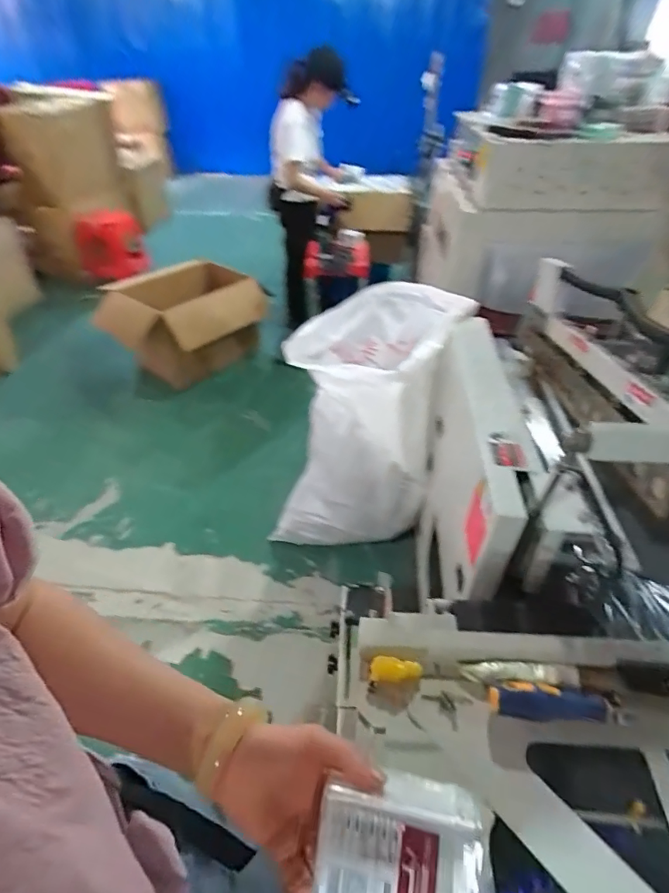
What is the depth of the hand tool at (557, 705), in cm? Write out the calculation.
Opposite edges: (487, 695), (625, 714)
Physical size parallel to the image plane ≈ 13.5 cm
Apparent size = √((625 − 487)² + (714 − 695)²) = 139 px
Focal length ≈ 460 px
Depth = focal length × physical size ÷ apparent size = 460 × 13.5 ÷ 139 = 44.7 cm
